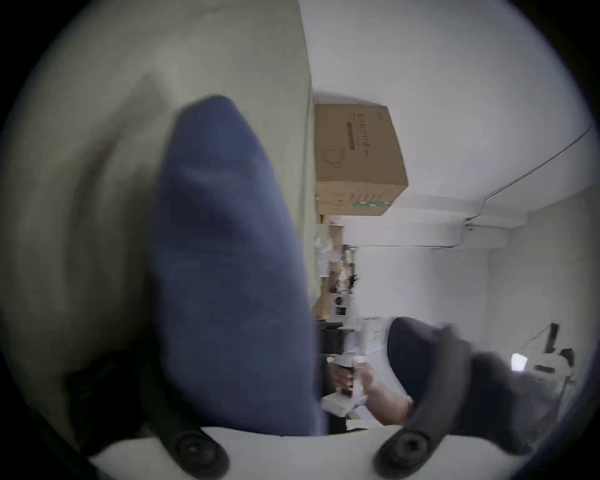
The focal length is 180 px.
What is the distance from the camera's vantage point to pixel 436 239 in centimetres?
289.9

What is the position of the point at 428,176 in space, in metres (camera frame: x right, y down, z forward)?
(1.417, -0.715, 1.545)

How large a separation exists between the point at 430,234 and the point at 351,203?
115.07 inches

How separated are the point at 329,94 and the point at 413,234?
3024mm

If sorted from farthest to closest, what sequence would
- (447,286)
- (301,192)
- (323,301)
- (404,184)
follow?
(447,286) > (323,301) > (404,184) > (301,192)

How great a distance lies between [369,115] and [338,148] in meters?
0.375

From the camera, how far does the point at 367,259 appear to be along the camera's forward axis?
3.161 meters

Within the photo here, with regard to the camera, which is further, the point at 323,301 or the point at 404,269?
the point at 404,269

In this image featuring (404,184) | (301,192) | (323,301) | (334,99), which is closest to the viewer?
(301,192)

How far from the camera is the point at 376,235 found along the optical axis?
3099 mm

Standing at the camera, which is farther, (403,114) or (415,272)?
(415,272)

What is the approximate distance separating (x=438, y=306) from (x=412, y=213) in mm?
2021

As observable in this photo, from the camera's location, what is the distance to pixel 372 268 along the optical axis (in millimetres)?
3113

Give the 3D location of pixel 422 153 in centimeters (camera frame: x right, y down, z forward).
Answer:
(110.0, -79.2, 123.5)

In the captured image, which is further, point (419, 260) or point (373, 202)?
point (419, 260)

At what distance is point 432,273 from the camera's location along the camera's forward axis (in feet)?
9.492

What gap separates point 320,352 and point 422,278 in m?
3.631

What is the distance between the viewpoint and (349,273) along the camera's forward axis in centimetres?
288.0

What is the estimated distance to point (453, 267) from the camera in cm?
283.1

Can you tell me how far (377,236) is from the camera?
309.2 cm

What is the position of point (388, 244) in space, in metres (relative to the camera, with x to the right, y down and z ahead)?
(1.635, 0.073, 3.038)

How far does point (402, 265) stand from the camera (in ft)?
9.937

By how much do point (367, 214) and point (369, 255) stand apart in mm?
2101
